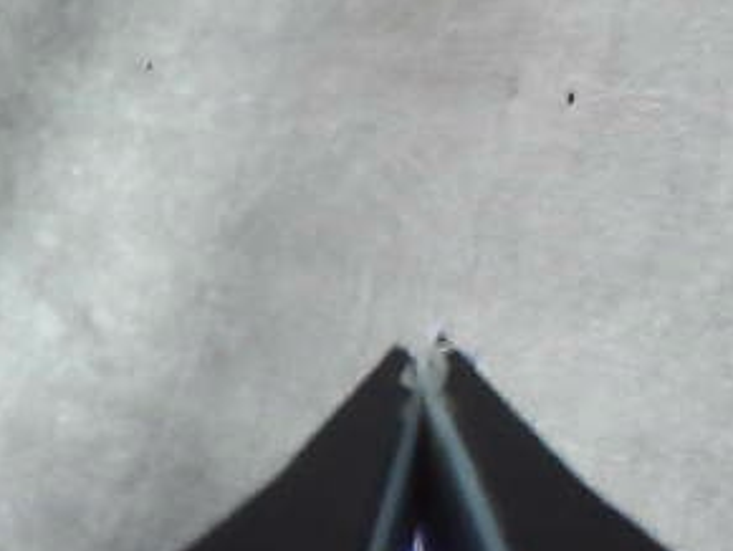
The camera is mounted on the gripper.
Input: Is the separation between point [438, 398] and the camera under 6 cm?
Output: no
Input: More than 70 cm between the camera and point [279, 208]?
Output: no
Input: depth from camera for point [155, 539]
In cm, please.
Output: Close to 46.3 cm.
